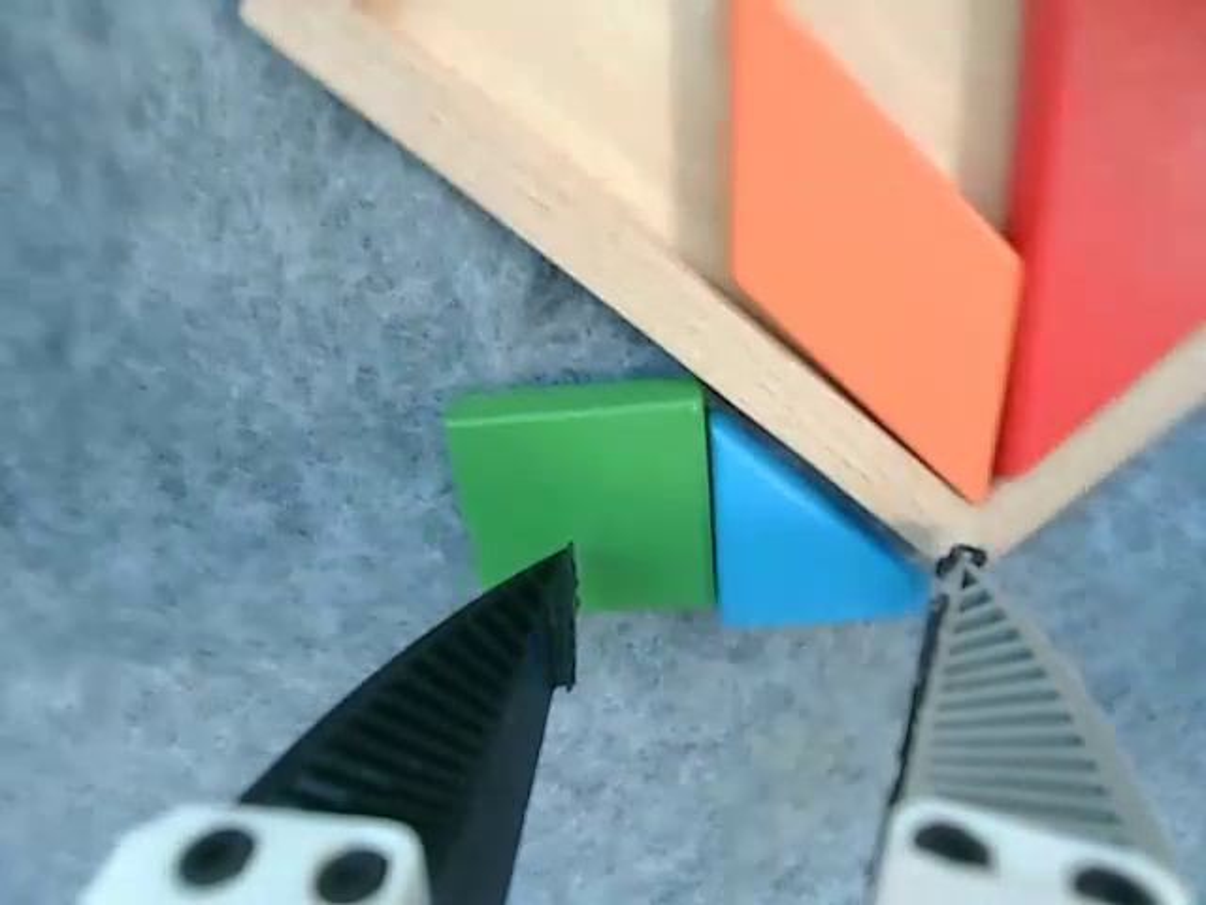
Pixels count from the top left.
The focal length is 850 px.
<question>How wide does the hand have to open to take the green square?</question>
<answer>roughly 0.035 metres</answer>
